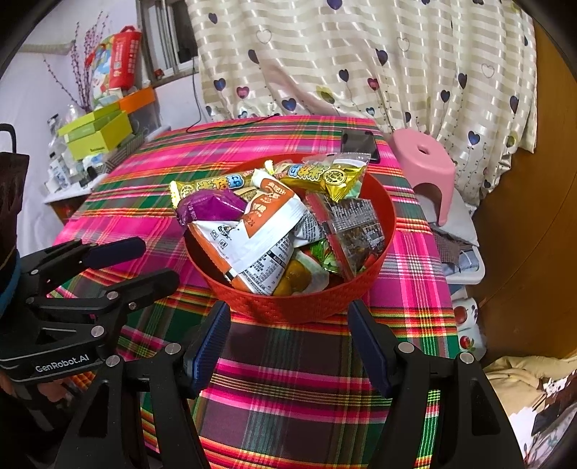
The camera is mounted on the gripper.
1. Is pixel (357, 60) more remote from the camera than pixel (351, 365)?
yes
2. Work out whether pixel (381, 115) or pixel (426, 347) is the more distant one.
Pixel (381, 115) is further.
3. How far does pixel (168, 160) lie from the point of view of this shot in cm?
Estimated at 46.0 cm.
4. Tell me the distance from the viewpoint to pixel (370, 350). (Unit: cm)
Roughly 7.8 cm from the viewpoint.
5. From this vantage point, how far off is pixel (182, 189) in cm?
Somewhere near 21.1 cm.
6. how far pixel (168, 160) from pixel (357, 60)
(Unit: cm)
Straight line: 63.9 cm.
